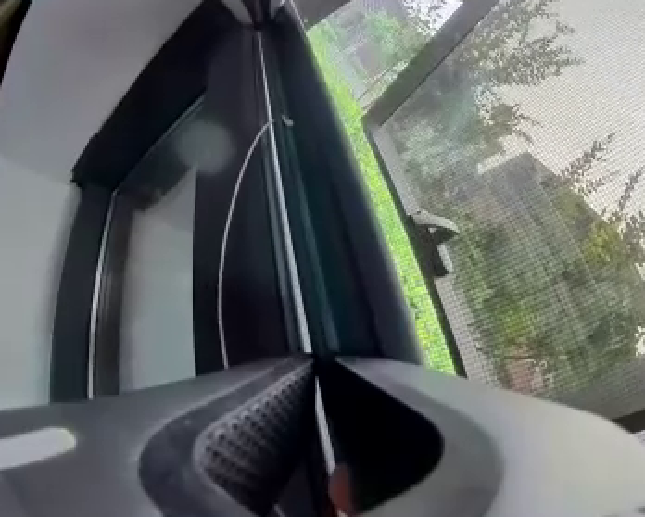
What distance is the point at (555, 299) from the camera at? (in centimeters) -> about 32.7 cm
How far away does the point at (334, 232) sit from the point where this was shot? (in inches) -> about 4.9 in
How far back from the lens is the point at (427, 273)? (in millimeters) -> about 453 mm
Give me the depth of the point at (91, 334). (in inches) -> about 21.5 in
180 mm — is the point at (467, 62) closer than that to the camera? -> nope
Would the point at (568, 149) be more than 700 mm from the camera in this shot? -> nope
